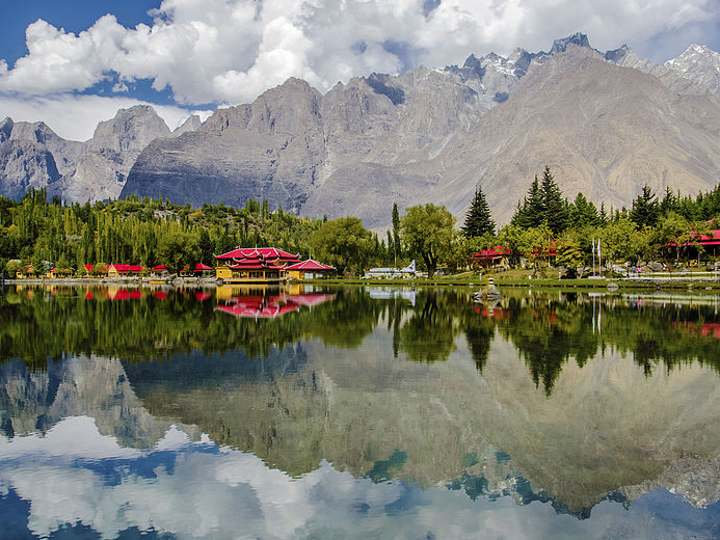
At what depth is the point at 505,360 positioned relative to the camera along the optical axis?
17.6 m

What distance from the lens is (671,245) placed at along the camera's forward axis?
80.5 meters

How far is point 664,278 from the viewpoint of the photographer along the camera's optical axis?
61.8 metres

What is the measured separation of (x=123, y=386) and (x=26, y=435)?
3.52m

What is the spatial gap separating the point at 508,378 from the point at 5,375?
44.9 ft

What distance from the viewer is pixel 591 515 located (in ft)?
24.8

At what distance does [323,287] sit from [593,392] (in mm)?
66827

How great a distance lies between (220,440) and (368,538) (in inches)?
162

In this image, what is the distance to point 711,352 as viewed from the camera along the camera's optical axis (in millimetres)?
19106

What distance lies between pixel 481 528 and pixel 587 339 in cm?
1667

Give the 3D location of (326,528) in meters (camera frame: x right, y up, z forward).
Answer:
(-0.42, -3.25, 7.13)

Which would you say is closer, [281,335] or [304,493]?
[304,493]

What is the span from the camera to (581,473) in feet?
28.6

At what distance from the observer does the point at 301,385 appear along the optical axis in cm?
1415

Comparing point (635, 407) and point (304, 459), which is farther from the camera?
point (635, 407)

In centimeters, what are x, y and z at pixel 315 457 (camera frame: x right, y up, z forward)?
(-74, -311, 939)

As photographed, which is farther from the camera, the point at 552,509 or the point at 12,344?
the point at 12,344

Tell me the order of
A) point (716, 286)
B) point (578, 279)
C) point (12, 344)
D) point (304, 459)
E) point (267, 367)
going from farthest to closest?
point (578, 279) > point (716, 286) > point (12, 344) > point (267, 367) > point (304, 459)

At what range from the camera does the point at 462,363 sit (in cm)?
1719

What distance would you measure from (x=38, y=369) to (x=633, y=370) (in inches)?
673

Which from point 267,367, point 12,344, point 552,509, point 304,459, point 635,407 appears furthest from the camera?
point 12,344

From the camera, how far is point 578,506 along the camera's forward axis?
25.7 ft

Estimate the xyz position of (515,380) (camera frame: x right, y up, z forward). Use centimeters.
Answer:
(401, -286, 1468)
